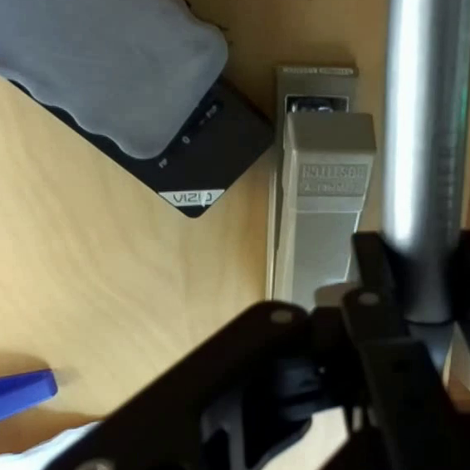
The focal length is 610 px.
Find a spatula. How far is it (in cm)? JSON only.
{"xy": [434, 76], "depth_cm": 13.8}
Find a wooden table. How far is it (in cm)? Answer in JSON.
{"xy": [129, 251], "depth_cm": 29.6}
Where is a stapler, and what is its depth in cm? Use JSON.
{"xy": [325, 202], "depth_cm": 23.4}
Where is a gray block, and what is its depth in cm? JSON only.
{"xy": [51, 18], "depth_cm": 20.7}
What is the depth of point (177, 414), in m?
0.093
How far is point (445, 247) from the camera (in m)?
0.152
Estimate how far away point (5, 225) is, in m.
0.284
